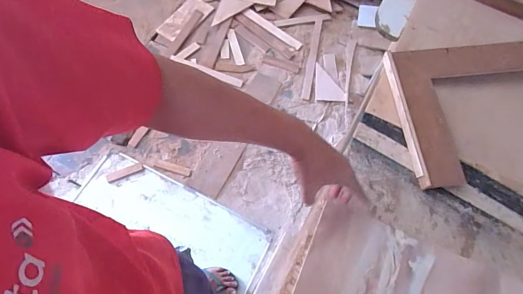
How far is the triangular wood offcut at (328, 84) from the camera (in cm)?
164.3
